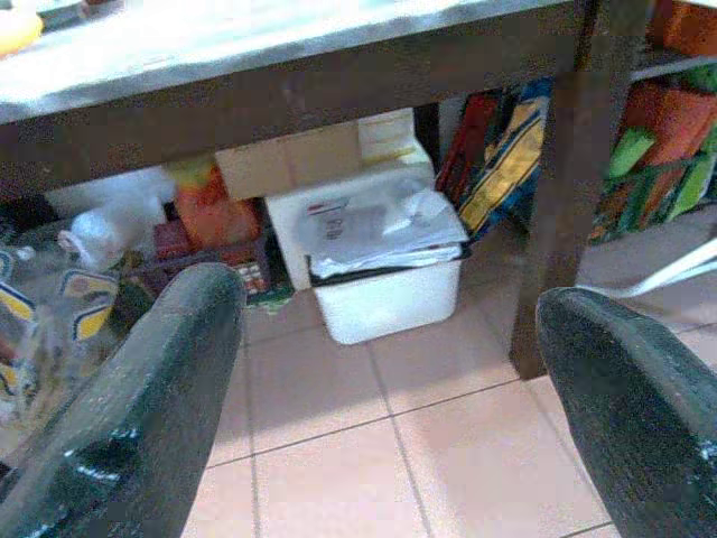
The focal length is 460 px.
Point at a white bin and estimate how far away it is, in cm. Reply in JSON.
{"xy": [364, 308], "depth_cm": 93.9}
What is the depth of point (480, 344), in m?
0.97
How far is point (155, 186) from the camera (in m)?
1.15
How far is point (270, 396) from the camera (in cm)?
95.3
